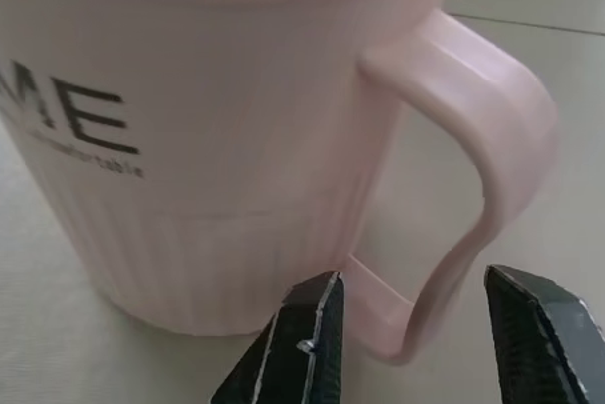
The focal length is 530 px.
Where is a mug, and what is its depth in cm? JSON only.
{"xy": [199, 110], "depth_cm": 6.9}
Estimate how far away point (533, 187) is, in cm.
7.7
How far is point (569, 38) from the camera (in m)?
0.24
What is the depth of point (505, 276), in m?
0.09
